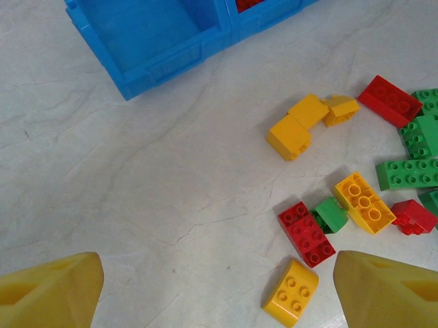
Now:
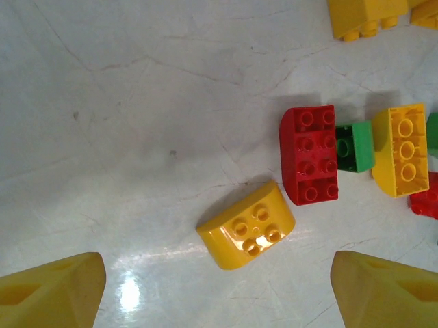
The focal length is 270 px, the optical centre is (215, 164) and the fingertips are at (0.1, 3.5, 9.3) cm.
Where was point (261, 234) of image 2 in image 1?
[298, 295]
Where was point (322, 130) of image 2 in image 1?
[302, 218]
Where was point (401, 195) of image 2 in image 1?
[378, 231]
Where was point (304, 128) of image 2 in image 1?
[290, 222]
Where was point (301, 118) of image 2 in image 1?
[285, 218]
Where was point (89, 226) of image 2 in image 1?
out of view
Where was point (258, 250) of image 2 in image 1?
[300, 306]
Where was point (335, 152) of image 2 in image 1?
[318, 226]
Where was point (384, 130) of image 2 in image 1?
[341, 198]
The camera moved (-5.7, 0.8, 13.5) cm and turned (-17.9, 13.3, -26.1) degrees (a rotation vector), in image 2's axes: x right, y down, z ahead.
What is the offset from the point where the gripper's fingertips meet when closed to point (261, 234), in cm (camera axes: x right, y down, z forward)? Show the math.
In image 1: (298, 295)
Lens distortion: small
Corrected for the turn = (298, 295) rotated by (17.9, -13.3, 26.1) degrees = (190, 209)
Parallax in x = 190 - 261 = -71 px
Pixels from centre = 190 - 215 = -25 px
Depth = (focal length × move right - pixels from centre × move ahead) / parallax = (270 × (-5.7) - (-25) × 13.5) / (-71) = (-1539 - (-337.5)) / (-71) = -1201.5 / (-71) = 16.9 cm
Right of the camera = (x - centre x) × depth / focal length = (261 - 215) × 16.9 / 270 = 2.9 cm
Down from the camera = (y - centre y) × depth / focal length = (234 - 164) × 16.9 / 270 = 4.4 cm
Offset = (right, down, depth) - fingertips = (2.9, 4.4, 16.9) - (0.1, 3.5, 9.3) = (2.8, 0.9, 7.6) cm
Between the fingers? no
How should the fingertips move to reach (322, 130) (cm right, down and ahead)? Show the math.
In image 1: (302, 218)
Lens distortion: small
Corrected for the turn = (302, 218) rotated by (17.9, -13.3, 26.1) degrees = (225, 152)
Parallax in x = 225 - 322 = -97 px
Pixels from centre = 225 - 215 = 10 px
Depth = (focal length × move right - pixels from centre × move ahead) / parallax = (270 × (-5.7) - 10 × 13.5) / (-97) = (-1539 - 135) / (-97) = -1674 / (-97) = 17.3 cm
Right of the camera = (x - centre x) × depth / focal length = (322 - 215) × 17.3 / 270 = 6.9 cm
Down from the camera = (y - centre y) × depth / focal length = (130 - 164) × 17.3 / 270 = -2.2 cm
Offset = (right, down, depth) - fingertips = (6.9, -2.2, 17.3) - (0.1, 3.5, 9.3) = (6.8, -5.7, 8.0) cm
Between the fingers? no
